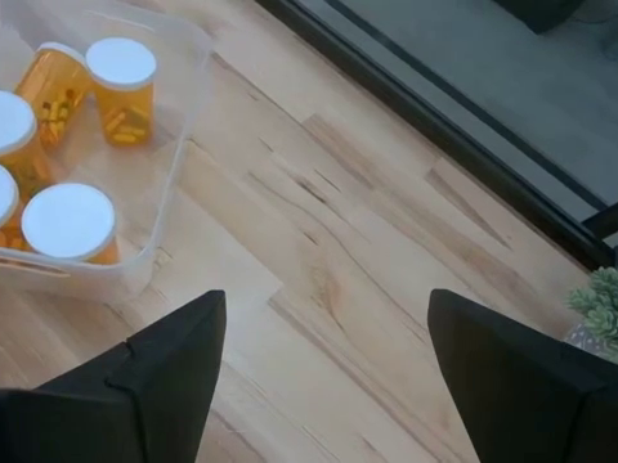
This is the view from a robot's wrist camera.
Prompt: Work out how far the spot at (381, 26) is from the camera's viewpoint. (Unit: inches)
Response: 77.5 inches

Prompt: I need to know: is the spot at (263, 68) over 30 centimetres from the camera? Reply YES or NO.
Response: YES

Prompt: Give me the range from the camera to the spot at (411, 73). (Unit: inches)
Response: 73.1 inches

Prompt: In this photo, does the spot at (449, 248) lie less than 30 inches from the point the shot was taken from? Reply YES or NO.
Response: YES

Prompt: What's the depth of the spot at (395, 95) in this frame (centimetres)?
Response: 42.7 centimetres

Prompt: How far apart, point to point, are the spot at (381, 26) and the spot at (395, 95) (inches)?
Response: 69.5 inches

